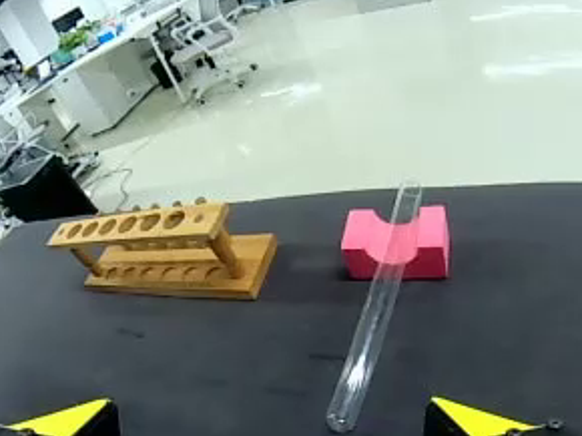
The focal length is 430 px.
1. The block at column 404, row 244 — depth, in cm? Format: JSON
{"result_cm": 31.8}
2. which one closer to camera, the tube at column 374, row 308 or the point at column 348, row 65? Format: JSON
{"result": "tube at column 374, row 308"}
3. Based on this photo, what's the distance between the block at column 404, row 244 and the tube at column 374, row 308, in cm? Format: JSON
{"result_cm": 5.5}
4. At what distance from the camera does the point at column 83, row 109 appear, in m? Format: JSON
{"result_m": 3.587}
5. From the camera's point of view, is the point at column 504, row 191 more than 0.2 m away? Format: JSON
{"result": true}
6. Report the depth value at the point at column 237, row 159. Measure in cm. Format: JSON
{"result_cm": 228.6}
